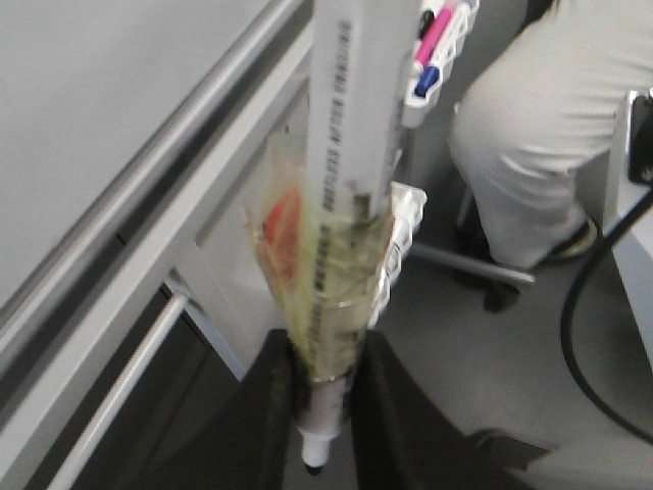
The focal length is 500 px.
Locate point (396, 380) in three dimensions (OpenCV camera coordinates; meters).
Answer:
(0.012, 0.028, 0.090)

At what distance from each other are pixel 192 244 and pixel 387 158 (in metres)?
0.229

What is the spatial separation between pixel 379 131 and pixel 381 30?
0.014 m

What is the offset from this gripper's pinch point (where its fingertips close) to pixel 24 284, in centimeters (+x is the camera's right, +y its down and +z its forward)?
(-11.3, -1.1, 7.4)

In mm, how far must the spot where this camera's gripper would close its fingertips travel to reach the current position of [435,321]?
976

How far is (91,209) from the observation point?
0.694ft

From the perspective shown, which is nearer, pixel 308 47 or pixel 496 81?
pixel 308 47

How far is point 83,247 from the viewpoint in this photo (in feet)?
0.689

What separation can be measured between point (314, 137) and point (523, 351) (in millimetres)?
1045

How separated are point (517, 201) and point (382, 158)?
2.604ft

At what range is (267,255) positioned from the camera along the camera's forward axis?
10.6 centimetres

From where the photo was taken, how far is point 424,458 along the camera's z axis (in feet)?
0.223

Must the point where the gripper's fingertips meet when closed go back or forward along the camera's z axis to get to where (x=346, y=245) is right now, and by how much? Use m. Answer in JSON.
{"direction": "back", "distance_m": 0.031}

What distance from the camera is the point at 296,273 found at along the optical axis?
9.6cm

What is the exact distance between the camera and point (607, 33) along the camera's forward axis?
639mm

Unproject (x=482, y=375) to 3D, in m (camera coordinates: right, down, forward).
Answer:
(0.302, 0.293, 0.987)

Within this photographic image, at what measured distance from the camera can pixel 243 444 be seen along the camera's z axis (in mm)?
70

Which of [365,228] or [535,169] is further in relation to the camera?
[535,169]

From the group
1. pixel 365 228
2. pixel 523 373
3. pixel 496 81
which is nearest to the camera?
pixel 365 228

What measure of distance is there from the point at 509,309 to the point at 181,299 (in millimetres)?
895

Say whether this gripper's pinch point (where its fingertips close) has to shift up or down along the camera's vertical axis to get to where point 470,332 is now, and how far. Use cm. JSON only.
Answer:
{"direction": "down", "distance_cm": 18.8}

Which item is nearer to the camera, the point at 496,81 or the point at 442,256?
the point at 496,81

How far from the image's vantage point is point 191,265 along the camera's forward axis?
0.297 metres

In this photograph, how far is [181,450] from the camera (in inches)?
2.70

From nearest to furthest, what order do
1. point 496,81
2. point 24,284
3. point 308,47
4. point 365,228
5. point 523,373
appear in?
point 365,228 < point 24,284 < point 308,47 < point 496,81 < point 523,373

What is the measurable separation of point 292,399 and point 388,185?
0.044m

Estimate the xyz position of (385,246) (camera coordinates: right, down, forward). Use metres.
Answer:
(0.011, 0.004, 0.092)
